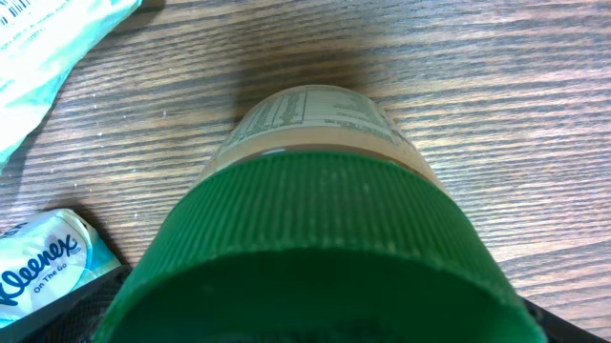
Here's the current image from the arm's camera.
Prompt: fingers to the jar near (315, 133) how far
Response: That's about 5.5cm.

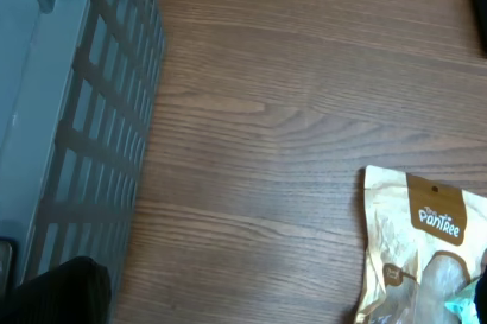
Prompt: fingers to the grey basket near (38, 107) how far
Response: That's about 11.2cm.

